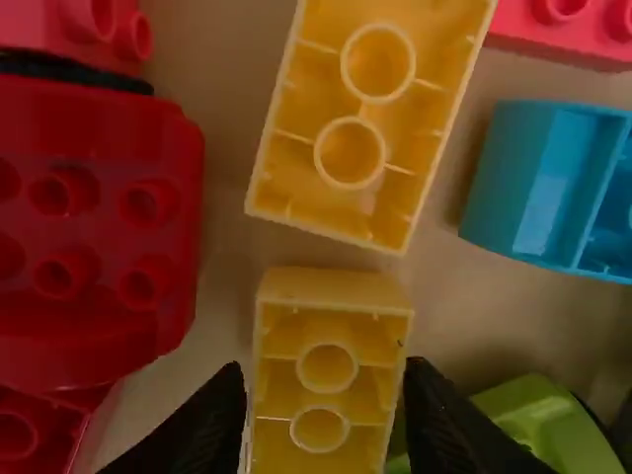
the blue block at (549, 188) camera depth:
0.08 m.
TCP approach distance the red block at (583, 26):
0.02 m.
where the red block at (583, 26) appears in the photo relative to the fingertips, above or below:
Above.
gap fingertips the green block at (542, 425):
0.06 m.
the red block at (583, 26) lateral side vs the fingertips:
Right.
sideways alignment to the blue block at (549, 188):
0.05 m to the right.
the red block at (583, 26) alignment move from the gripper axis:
0.05 m to the right; 0.08 m up.
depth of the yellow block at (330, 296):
0.08 m.
